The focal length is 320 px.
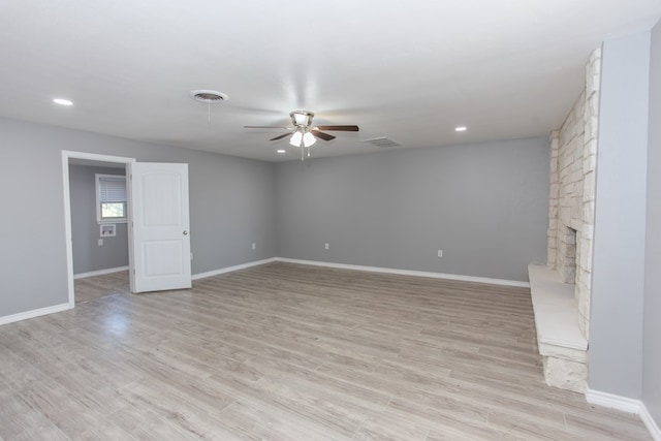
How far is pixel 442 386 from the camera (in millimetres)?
2377

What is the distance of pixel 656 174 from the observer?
1844 mm

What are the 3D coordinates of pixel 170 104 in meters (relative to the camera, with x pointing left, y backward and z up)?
(1.62, -3.21, 1.17)

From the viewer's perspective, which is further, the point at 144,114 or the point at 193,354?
the point at 144,114

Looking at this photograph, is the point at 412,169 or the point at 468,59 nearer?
the point at 468,59

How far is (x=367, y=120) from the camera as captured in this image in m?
3.85

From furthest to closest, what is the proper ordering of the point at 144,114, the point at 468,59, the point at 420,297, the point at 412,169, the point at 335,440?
the point at 412,169
the point at 420,297
the point at 144,114
the point at 468,59
the point at 335,440

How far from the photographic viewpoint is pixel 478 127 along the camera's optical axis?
4242mm

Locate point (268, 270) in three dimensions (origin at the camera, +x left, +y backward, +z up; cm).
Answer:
(131, -662, -104)

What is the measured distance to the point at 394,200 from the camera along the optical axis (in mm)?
6090

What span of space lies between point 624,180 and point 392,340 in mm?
2252

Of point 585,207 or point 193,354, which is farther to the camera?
point 193,354

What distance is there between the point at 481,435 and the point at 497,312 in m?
2.36

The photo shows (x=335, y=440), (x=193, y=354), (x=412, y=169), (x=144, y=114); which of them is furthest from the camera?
(x=412, y=169)

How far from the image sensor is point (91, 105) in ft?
10.5

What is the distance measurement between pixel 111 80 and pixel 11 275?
9.57 ft

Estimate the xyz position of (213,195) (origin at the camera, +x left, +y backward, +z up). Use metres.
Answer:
(2.27, -6.13, 0.48)

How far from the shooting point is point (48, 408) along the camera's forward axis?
2162 mm

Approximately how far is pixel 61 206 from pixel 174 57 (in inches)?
127

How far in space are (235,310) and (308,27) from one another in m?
3.44

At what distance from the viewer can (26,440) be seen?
1.88 meters

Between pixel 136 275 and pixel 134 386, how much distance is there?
297 centimetres

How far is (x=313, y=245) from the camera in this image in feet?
23.4
